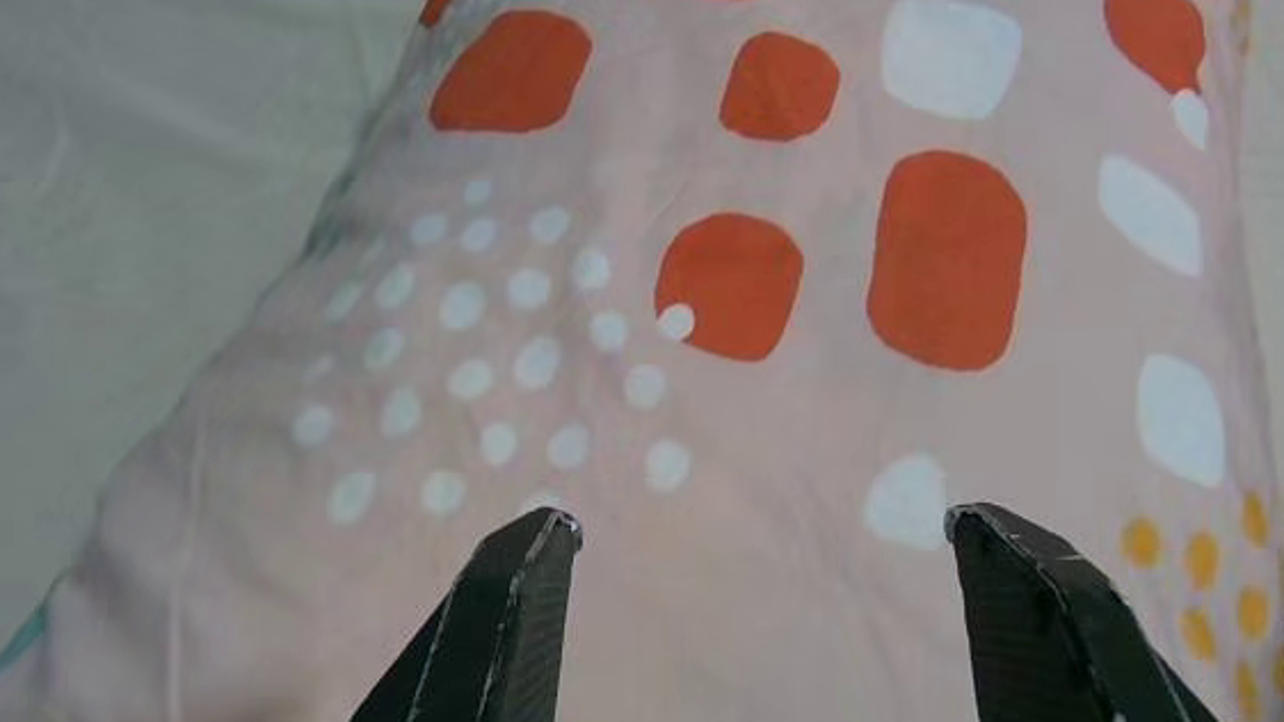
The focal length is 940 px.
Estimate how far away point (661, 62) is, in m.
0.307
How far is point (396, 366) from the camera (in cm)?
26.4
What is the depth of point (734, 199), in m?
0.280
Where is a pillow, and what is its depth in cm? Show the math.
Location: (759, 327)
Opposite edges: (149, 439), (1266, 439)
Apparent span = 1266 - 149 = 1117 px
Real span ≈ 32.2 cm
Distance from the camera = focal length · real span / apparent span = 940 · 32.2 / 1117 = 27.1 cm
